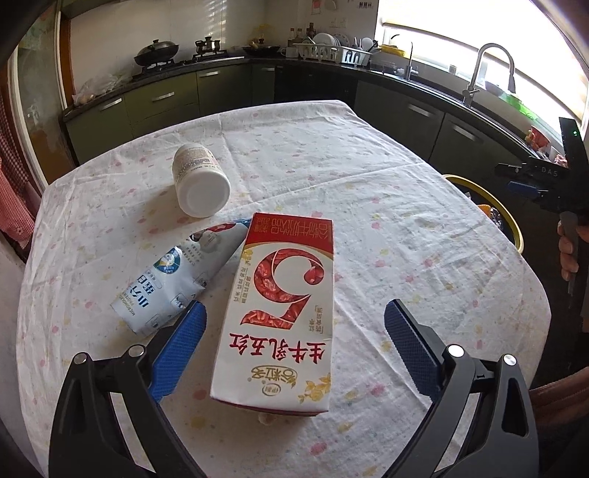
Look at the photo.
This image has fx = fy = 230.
real distance the table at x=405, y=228 to the red-and-white carton at x=280, y=309:
15.3 centimeters.
more distant: the red-and-white carton or the table:
The table.
the crumpled white-and-blue pouch/the white bottle farther from lens:
The white bottle.
